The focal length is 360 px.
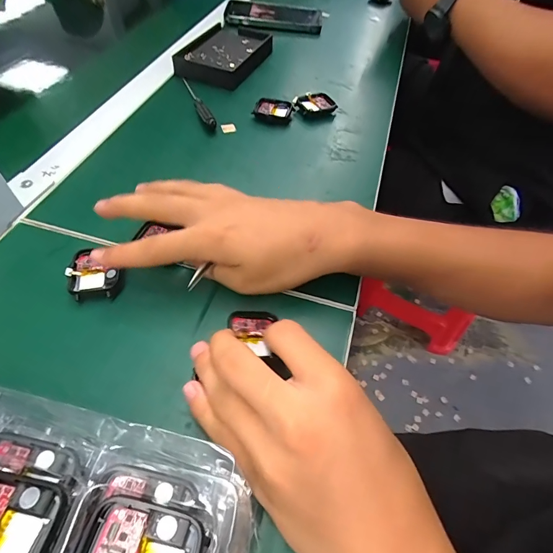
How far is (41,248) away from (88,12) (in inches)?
60.03

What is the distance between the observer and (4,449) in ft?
0.513

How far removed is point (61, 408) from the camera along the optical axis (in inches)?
6.78

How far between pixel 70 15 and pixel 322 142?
148.8cm

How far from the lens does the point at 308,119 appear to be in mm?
432

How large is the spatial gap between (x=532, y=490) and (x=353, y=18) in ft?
2.474

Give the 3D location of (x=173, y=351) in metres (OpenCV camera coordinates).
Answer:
(-0.073, 0.053, 0.253)

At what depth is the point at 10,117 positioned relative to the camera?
41.58 inches

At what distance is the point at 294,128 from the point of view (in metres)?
0.416

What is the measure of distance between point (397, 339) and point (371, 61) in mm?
795

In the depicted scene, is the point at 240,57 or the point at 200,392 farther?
the point at 240,57

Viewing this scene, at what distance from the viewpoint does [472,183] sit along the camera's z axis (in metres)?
0.599

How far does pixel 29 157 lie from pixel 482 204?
4.176ft

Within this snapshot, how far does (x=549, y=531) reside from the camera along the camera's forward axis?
11.74 inches

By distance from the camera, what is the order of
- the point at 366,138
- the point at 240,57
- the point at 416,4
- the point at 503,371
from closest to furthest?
the point at 366,138
the point at 240,57
the point at 416,4
the point at 503,371

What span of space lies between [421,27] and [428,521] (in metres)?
0.620

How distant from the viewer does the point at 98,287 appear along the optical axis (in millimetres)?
266

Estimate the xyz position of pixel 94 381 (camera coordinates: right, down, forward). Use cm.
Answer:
(-11.8, 6.8, 23.2)

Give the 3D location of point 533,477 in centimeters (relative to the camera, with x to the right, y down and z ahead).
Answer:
(22.5, 17.6, 31.2)

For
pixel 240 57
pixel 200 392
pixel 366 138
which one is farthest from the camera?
pixel 240 57

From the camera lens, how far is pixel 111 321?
259mm

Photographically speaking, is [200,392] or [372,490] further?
[200,392]

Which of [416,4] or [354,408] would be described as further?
[416,4]
